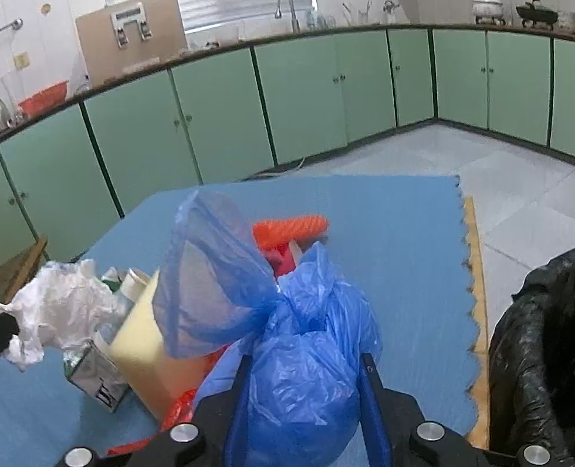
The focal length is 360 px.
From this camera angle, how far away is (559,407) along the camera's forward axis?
0.974ft

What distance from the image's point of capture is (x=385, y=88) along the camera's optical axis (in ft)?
7.142

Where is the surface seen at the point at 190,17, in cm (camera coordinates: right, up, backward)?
(-61.8, 137.8, -192.8)

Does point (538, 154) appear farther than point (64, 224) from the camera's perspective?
Yes

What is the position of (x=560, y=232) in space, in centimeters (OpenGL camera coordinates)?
(108.4, 3.6, -113.9)

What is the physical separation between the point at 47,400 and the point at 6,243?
62.58 inches

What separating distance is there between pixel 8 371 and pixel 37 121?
143.1 cm

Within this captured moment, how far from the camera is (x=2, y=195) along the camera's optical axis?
4.248 ft

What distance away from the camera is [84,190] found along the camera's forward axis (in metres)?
1.528

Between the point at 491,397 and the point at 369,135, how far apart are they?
7.275ft

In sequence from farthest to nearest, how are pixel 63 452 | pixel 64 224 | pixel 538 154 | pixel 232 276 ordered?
pixel 538 154, pixel 64 224, pixel 63 452, pixel 232 276

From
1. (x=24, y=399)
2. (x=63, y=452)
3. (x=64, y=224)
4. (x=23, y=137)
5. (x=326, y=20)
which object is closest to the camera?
(x=63, y=452)

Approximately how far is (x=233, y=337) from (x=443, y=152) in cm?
217.3

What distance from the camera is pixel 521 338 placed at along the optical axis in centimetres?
21.5

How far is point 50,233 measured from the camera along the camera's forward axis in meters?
1.491

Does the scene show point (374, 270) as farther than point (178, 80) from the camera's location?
No

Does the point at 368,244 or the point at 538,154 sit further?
the point at 538,154

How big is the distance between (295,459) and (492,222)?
4.762 feet

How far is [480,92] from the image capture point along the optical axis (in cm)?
205.6

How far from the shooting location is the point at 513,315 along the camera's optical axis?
0.793 feet

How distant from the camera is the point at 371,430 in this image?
0.265 ft

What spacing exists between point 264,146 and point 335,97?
0.531 meters

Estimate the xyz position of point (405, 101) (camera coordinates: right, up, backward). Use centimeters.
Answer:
(80.6, 93.6, -230.8)
